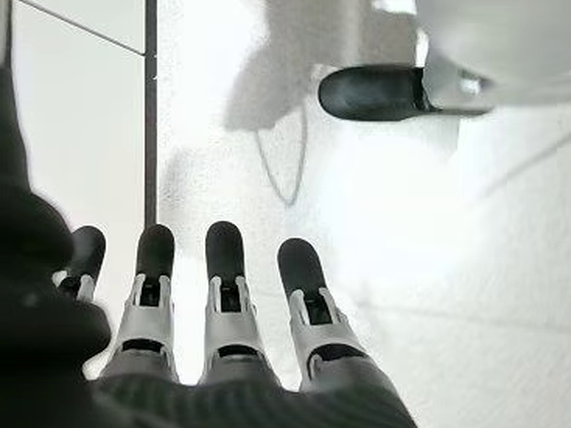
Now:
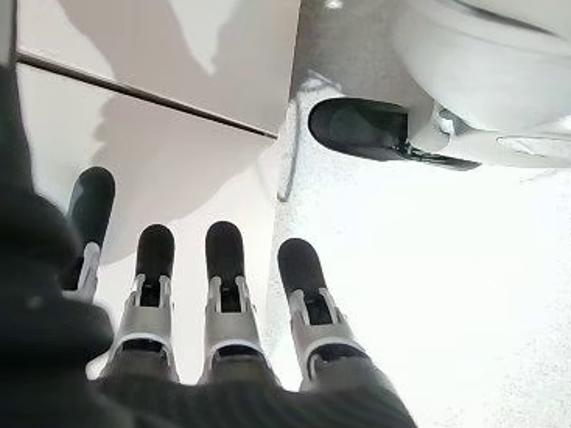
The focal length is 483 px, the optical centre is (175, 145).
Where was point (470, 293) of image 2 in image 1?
[334, 185]
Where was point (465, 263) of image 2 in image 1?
[327, 159]
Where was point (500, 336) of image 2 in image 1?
[363, 220]
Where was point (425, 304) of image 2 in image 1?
[298, 201]
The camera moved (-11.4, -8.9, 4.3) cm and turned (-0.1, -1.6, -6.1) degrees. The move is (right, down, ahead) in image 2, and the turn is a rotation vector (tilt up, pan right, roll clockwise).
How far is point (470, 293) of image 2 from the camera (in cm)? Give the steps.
Same point in image 1: (334, 185)
Lens distortion: too large to triangulate
Depth ≈ 52.2 cm
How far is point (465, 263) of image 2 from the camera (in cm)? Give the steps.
Same point in image 1: (327, 159)
Lens distortion: too large to triangulate
Depth ≈ 52.2 cm
